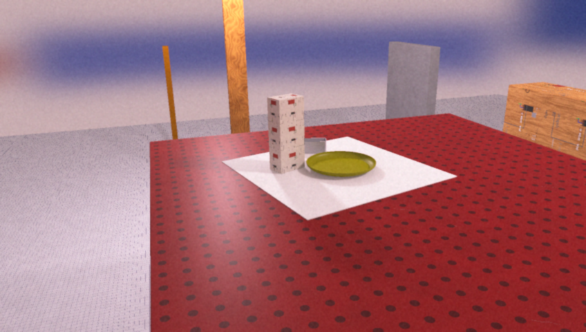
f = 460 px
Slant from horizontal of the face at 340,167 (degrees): 0
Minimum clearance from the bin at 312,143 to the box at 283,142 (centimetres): 8
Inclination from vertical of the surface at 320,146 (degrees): 0
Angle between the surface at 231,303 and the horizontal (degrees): 0
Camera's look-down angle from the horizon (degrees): 19
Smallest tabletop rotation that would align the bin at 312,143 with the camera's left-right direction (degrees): 2
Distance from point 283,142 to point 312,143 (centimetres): 18
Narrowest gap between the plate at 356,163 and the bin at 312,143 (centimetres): 4
